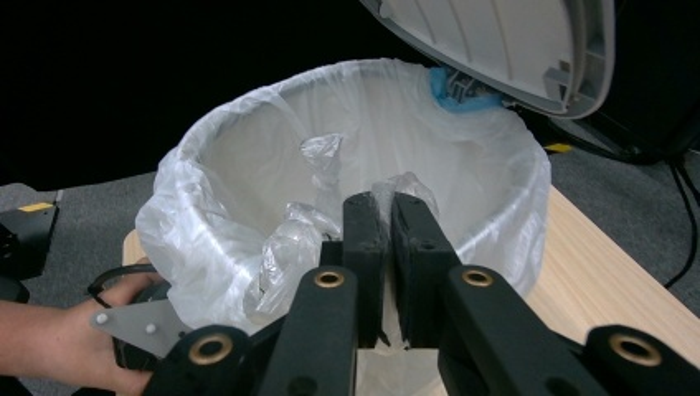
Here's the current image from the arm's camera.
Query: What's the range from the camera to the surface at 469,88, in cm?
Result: 24.9 centimeters
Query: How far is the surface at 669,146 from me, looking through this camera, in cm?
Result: 139.2 centimeters
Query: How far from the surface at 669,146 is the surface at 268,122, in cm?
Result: 173.1 centimeters
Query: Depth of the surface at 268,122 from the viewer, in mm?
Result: 272 millimeters
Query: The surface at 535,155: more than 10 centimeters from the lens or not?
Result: Yes
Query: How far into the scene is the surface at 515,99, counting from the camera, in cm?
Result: 22.5 centimeters
